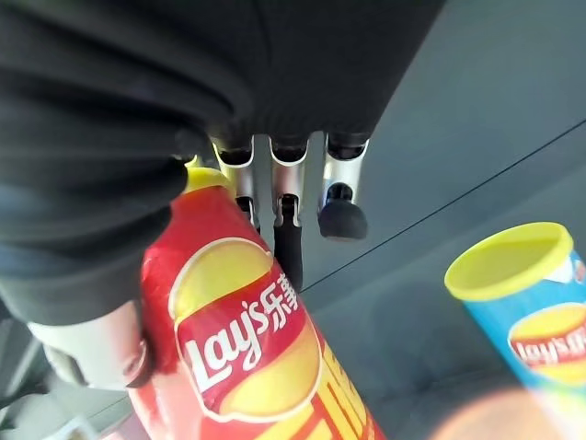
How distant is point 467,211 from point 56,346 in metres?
0.397

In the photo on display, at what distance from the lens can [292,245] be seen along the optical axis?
6.09 inches

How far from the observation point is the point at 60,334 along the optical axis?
5.9cm

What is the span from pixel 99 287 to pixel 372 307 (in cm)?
44.8

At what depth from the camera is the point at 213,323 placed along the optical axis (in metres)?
0.077

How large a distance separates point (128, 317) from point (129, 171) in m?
0.037

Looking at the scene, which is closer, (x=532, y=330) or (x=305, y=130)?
(x=305, y=130)

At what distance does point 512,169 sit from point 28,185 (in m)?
0.399

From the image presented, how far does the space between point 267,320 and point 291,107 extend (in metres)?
0.059

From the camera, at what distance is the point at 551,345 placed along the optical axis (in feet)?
0.563

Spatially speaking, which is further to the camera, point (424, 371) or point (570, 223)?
point (424, 371)

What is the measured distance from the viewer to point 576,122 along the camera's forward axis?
0.960 ft

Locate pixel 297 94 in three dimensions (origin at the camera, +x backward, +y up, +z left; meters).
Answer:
(-0.071, 0.030, -0.001)

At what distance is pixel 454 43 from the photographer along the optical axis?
1.035 ft

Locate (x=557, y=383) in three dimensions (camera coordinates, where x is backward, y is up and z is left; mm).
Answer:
(-173, -97, -156)

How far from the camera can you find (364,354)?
489 mm

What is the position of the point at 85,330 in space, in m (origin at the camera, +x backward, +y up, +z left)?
(-0.061, -0.024, 0.046)

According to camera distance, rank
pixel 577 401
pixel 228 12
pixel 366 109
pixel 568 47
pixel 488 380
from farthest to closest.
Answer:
pixel 488 380
pixel 568 47
pixel 577 401
pixel 366 109
pixel 228 12

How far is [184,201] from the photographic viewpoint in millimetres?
92

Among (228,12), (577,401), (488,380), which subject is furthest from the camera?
(488,380)

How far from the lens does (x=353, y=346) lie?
49.5 cm

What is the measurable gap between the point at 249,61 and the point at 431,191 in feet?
1.181
